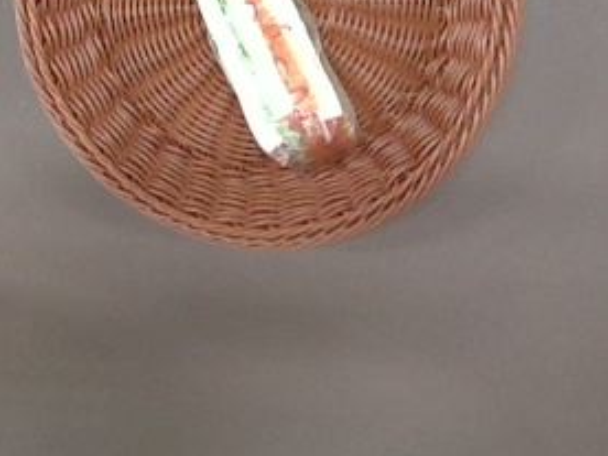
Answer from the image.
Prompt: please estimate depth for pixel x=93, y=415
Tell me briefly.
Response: The range from the camera to pixel x=93, y=415 is 636 mm.

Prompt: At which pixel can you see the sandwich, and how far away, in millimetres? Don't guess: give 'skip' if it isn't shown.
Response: x=274, y=42, 463 mm

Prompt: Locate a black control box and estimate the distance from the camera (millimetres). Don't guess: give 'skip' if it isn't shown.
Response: skip

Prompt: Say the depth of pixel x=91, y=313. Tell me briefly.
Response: The distance from the camera to pixel x=91, y=313 is 613 mm.

